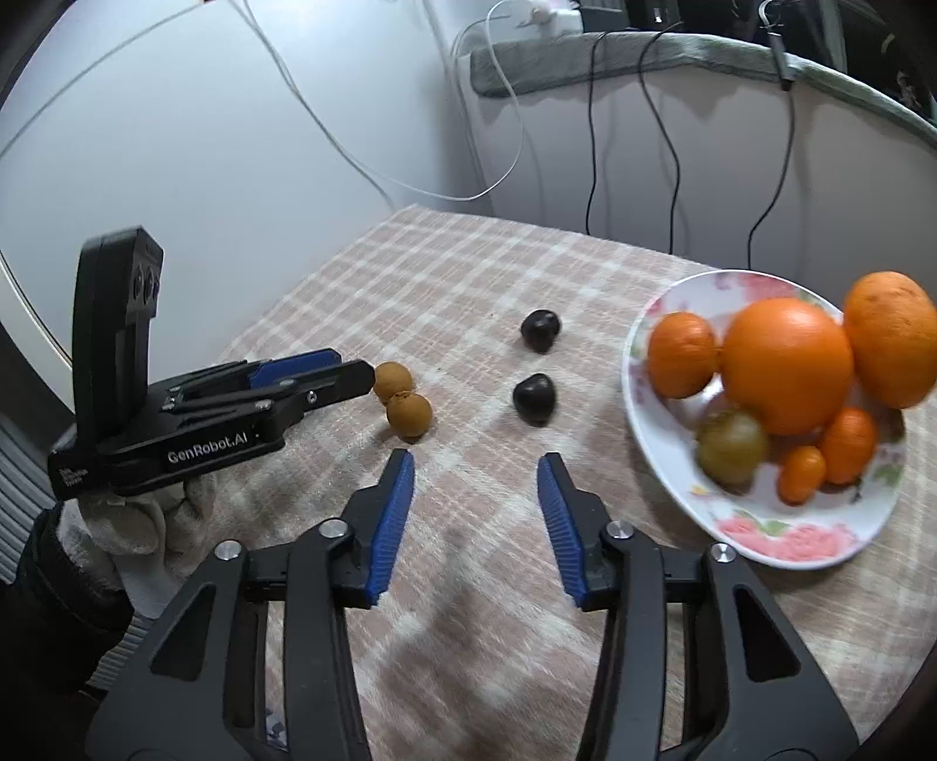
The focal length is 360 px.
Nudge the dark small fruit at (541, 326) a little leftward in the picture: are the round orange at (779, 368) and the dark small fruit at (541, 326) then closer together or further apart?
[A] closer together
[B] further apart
B
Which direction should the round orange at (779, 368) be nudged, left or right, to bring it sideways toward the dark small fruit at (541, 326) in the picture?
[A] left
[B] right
A
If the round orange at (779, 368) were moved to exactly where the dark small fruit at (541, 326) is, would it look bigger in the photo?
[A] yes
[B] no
B
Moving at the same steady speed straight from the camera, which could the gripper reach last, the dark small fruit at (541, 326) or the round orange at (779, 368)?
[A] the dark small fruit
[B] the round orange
A
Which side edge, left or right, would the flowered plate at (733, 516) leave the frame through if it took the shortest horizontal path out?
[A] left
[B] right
B
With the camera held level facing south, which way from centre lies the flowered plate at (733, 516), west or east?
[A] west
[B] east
A
